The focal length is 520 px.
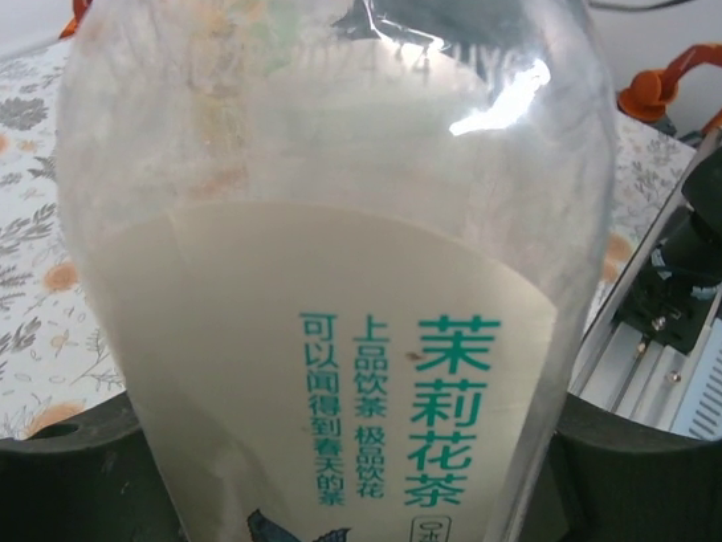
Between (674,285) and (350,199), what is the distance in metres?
0.551

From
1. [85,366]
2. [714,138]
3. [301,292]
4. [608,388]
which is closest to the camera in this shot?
[301,292]

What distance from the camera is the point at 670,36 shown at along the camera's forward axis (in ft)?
2.267

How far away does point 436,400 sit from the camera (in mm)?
65

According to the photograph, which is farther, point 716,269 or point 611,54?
point 611,54

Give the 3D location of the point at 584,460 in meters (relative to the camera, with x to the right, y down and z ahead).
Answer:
(0.027, 0.023, 0.064)

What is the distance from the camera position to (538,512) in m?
0.075

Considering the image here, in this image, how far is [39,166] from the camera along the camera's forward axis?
50.9 centimetres

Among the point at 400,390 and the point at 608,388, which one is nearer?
the point at 400,390

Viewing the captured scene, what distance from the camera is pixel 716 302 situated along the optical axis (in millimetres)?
523

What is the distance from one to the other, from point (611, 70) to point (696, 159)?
18.8 cm

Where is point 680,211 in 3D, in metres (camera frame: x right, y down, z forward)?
(0.364, -0.068, 0.600)

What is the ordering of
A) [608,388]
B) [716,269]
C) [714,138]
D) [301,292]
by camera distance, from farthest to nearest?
1. [714,138]
2. [716,269]
3. [608,388]
4. [301,292]

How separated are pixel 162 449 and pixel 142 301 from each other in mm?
26

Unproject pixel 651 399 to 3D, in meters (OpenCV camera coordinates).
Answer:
(0.245, 0.109, 0.443)

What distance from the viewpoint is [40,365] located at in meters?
0.386

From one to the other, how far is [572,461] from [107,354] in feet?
1.331

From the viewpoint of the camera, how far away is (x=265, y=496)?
0.075m

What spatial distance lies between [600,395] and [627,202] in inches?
10.42

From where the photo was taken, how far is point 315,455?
0.230 feet

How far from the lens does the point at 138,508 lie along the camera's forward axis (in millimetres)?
69

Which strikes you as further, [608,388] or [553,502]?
[608,388]

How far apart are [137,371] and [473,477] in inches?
1.91
